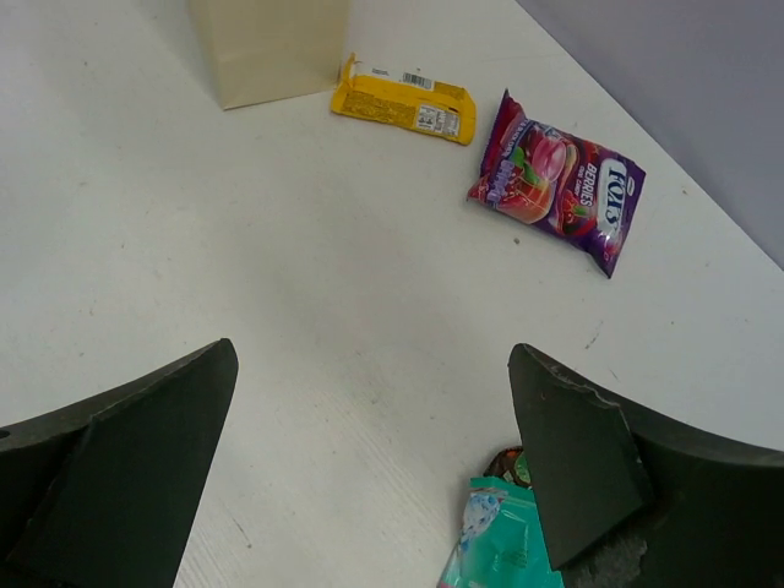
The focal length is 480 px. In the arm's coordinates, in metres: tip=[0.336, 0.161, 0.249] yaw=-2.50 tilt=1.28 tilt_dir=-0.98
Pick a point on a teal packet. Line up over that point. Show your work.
Teal packet: at (499, 551)
Where the gripper would land: (329, 436)
Error right in the image ≈ 0.115 m
Error up in the image ≈ -0.076 m
Image right, in the arm's axes = (cos(yaw), sin(yaw)) = (cos(-2.50), sin(-2.50)) = (-0.801, -0.598)
Image up, in the arm's axes = (-sin(yaw), cos(yaw)) = (0.598, -0.801)
Move = error right × image right + error up × image up = 0.115 × (-0.801, -0.598) + (-0.076) × (0.598, -0.801) = (-0.138, -0.008) m
New position = tip + move = (0.336, 0.161) + (-0.138, -0.008) = (0.198, 0.153) m
Distance to move = √((-0.138)² + (-0.008)²) = 0.138 m
Already lined up (within 0.02 m)? 0.138 ≥ 0.02, so no
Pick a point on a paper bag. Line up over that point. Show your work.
Paper bag: at (271, 49)
Where the gripper would land: (329, 436)
Error right in the image ≈ -0.069 m
Error up in the image ≈ 0.296 m
Image right, in the arm's axes = (cos(yaw), sin(yaw)) = (cos(-2.50), sin(-2.50)) = (-0.801, -0.598)
Image up, in the arm's axes = (-sin(yaw), cos(yaw)) = (0.598, -0.801)
Move = error right × image right + error up × image up = -0.069 × (-0.801, -0.598) + 0.296 × (0.598, -0.801) = (0.232, -0.196) m
New position = tip + move = (0.336, 0.161) + (0.232, -0.196) = (0.568, -0.035) m
Distance to move = √(0.232² + (-0.196)²) = 0.304 m
Already lined up (within 0.02 m)? 0.304 ≥ 0.02, so no
